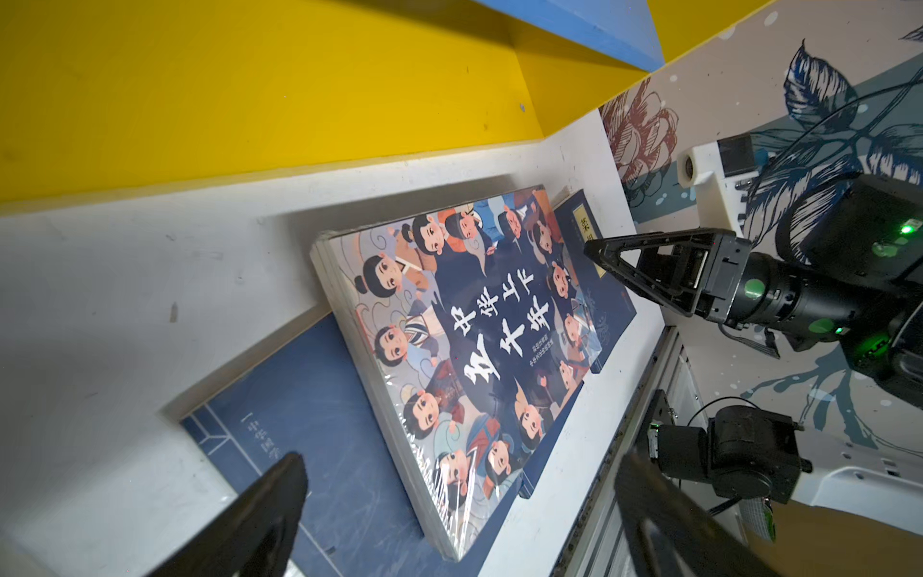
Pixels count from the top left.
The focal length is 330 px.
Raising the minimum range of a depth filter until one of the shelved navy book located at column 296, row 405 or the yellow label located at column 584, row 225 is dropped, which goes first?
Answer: The shelved navy book.
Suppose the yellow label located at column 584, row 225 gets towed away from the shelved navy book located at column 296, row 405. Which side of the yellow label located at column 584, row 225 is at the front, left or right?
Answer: Right.
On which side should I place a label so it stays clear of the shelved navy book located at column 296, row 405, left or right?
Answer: Right.
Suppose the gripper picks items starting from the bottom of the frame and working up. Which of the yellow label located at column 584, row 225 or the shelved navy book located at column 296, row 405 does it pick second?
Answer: The yellow label.
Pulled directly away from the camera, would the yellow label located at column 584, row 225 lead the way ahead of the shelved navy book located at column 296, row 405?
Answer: Yes.
